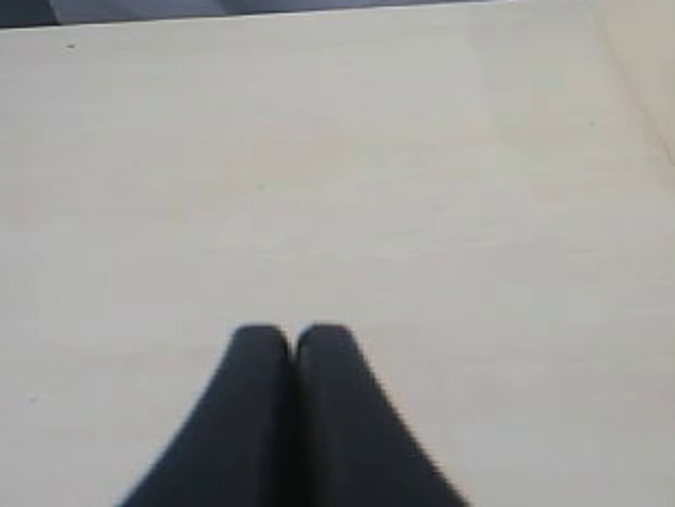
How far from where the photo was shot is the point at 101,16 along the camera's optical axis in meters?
0.962

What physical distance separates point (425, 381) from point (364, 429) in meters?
0.310

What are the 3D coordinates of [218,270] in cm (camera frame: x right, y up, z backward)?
(-5.1, -0.7, -46.1)

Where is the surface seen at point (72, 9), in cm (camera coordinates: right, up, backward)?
(-24.5, 22.4, -96.3)

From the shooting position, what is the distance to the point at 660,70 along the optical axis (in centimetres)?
49.0

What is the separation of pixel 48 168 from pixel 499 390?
0.265 m

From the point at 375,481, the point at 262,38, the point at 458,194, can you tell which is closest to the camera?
the point at 375,481

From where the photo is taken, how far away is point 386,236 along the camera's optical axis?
475mm

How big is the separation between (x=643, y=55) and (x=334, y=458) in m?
0.468

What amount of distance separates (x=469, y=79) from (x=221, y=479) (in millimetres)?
523

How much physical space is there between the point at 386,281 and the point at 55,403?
14.0 cm

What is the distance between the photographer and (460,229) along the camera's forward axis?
47.6 centimetres

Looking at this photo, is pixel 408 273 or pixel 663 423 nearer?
pixel 663 423

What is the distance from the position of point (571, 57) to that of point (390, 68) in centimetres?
10.1

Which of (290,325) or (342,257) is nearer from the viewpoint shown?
(290,325)

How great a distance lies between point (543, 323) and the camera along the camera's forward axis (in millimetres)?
424

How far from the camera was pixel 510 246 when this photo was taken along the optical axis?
46.4 cm

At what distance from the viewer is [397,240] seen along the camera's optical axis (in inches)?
18.55

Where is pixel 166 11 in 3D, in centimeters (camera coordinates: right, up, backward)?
(-15.4, 21.7, -94.2)

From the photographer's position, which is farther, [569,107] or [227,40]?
[227,40]

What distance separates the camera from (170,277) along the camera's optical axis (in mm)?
459

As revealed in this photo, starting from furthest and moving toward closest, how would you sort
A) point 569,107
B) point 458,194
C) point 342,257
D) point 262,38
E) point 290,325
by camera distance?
point 262,38
point 569,107
point 458,194
point 342,257
point 290,325

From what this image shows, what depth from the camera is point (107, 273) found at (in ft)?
1.521
